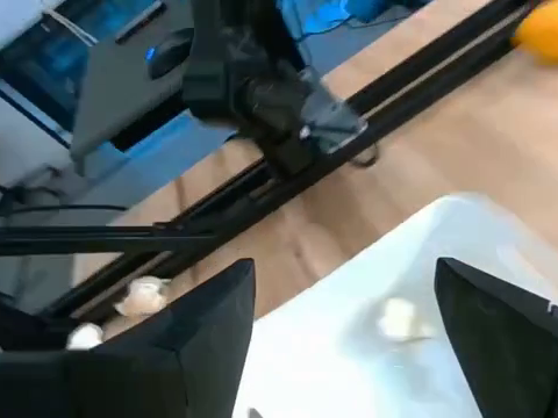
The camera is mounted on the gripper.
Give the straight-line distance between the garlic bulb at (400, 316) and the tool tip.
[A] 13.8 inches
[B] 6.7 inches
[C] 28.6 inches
B
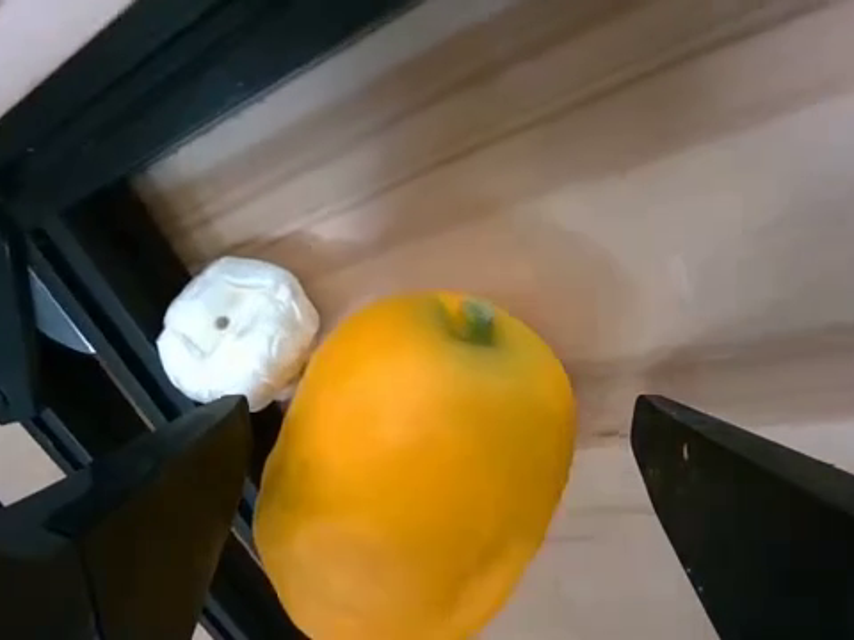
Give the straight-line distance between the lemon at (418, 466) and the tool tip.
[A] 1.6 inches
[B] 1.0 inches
B
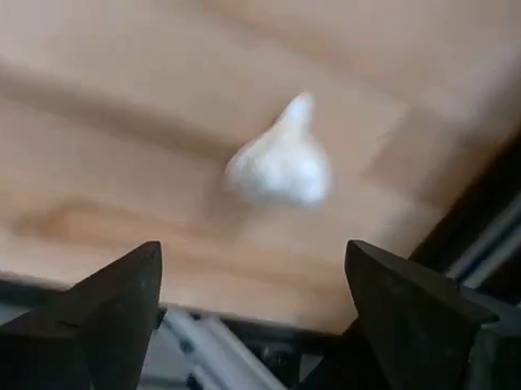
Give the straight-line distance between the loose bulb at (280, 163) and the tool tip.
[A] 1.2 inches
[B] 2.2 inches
A
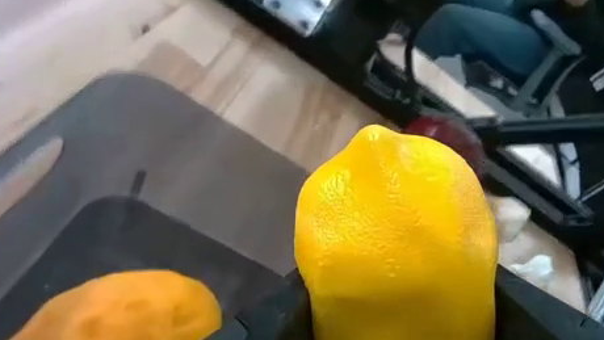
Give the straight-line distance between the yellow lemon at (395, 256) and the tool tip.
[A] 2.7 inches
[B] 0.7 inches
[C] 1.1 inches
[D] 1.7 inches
C
